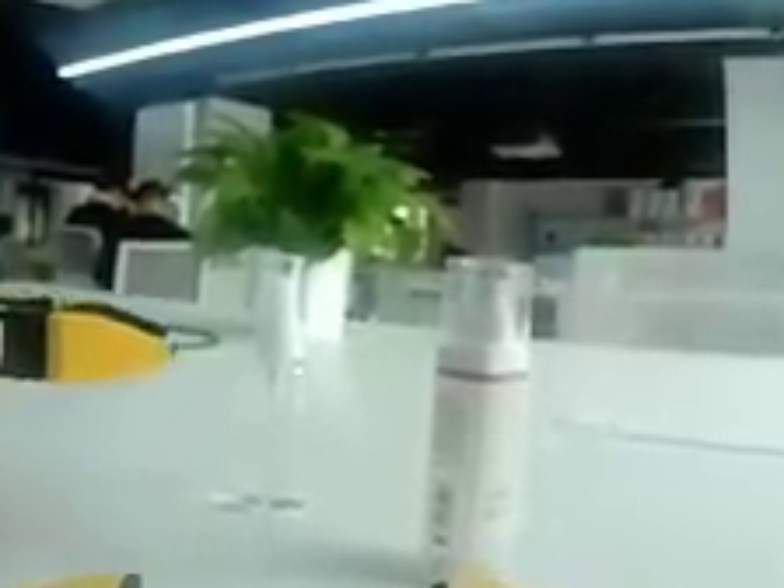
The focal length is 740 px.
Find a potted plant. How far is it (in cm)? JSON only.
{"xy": [306, 190], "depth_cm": 93.9}
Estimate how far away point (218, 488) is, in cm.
36.3
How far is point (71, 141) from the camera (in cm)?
537.8
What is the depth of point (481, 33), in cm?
465.6
